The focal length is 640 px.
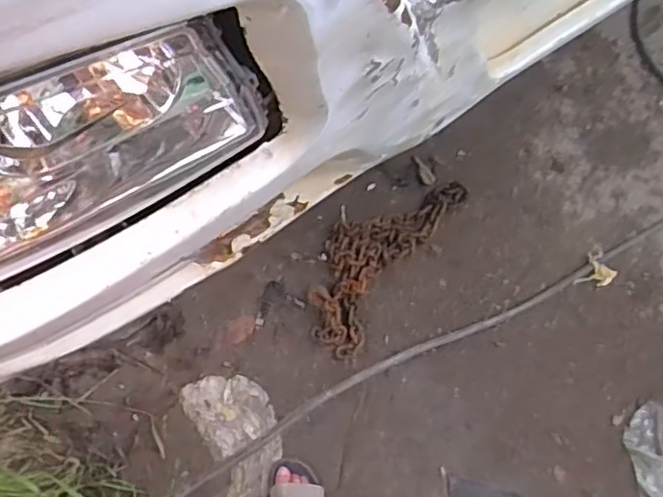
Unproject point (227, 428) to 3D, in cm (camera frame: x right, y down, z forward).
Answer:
(-22.8, 39.4, 138.5)

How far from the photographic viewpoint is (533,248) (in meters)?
1.50

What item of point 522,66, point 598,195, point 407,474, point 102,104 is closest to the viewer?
point 102,104

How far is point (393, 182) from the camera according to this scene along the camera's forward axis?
59.67 inches

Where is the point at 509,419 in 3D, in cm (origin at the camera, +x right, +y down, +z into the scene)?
(39.2, 37.7, 141.8)

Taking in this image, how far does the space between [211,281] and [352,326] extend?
336 mm

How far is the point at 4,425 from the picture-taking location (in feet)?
4.42

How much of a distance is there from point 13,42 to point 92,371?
4.178 ft

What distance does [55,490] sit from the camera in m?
1.28

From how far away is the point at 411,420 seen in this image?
1411 millimetres

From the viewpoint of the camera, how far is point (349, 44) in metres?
0.42

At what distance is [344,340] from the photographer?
1421mm

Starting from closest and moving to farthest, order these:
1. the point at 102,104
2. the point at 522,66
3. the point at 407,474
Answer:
the point at 102,104 → the point at 522,66 → the point at 407,474

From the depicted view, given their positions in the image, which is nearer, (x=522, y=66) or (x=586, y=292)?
(x=522, y=66)

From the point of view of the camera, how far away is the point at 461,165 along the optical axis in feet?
5.04

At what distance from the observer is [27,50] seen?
0.27 meters

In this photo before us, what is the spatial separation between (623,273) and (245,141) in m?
1.27

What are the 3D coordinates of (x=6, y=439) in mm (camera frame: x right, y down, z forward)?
(-701, 412, 1343)

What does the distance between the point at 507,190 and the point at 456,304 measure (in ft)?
0.97

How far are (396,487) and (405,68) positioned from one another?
3.490 ft

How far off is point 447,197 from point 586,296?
1.253 feet

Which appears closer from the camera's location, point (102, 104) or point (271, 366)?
point (102, 104)

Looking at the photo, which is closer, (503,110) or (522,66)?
(522,66)
